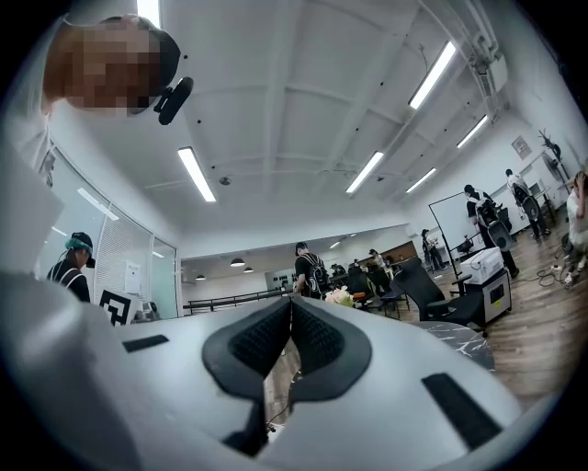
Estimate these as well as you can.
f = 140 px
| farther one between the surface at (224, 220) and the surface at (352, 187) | the surface at (224, 220) |
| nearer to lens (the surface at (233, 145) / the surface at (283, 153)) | the surface at (233, 145) |
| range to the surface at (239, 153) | 259 centimeters |
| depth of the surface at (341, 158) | 313 centimeters |
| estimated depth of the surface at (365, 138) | 261 centimeters |
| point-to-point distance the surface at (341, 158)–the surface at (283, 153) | 144 centimeters |
